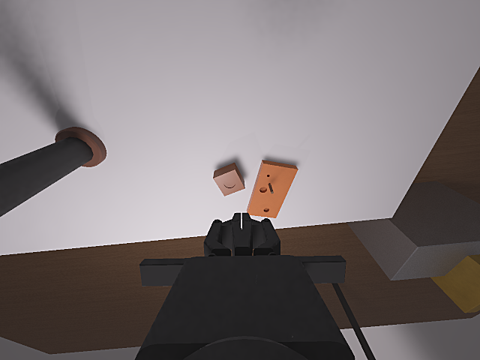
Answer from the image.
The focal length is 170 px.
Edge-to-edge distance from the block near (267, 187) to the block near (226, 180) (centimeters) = 3.0
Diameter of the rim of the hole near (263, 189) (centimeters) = 2.0
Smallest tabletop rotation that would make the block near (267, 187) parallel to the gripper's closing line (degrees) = 77
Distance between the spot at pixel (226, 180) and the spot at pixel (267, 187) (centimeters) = 11.3
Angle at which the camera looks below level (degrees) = 57
